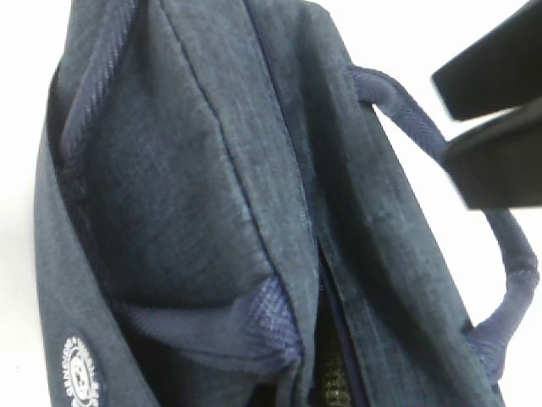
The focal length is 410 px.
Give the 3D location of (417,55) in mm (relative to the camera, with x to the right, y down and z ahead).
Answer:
(105, -100, 306)

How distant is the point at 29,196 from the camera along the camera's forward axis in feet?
0.741

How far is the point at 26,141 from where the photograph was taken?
23.1cm

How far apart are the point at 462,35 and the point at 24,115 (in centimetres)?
30.4

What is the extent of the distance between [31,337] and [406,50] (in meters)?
0.299

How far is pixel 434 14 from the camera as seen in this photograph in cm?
31.5

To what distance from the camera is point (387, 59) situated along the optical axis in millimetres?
300

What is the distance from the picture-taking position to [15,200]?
0.226m

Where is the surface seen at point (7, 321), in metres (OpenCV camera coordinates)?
(-0.139, 0.068, 0.219)

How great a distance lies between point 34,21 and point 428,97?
10.14 inches

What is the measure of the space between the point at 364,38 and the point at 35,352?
28.1 centimetres

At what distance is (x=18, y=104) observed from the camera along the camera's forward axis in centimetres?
23.3

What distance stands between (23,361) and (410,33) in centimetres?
32.1

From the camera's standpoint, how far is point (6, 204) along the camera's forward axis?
0.225 m

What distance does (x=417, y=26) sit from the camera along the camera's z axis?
310 mm

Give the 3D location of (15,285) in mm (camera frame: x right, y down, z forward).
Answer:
(-136, 49, 221)

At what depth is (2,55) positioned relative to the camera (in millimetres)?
234
